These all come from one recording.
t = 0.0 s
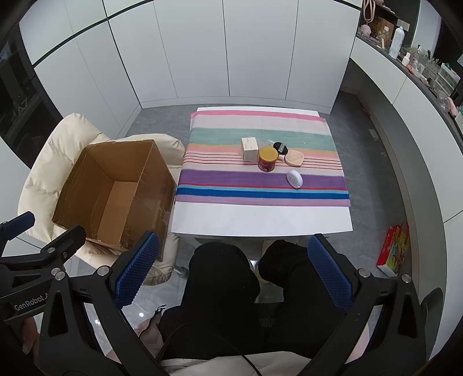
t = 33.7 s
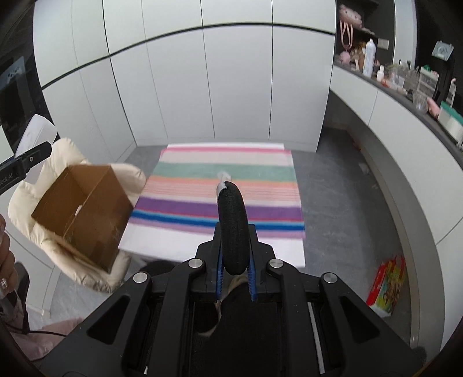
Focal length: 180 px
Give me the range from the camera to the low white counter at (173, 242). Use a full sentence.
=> The z-distance from the camera to the low white counter at (173, 242) is 46.0 cm.
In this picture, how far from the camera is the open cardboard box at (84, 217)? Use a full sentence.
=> The open cardboard box at (84, 217) has a depth from the camera of 33.9 cm.
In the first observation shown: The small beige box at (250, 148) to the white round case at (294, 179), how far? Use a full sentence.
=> A straight line from the small beige box at (250, 148) to the white round case at (294, 179) would be 15.7 cm long.
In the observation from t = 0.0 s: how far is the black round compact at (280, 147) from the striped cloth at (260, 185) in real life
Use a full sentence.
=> The striped cloth at (260, 185) and the black round compact at (280, 147) are 14.1 cm apart.
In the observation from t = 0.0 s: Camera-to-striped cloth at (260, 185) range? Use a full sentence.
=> The camera sees the striped cloth at (260, 185) at a depth of 52.8 cm.
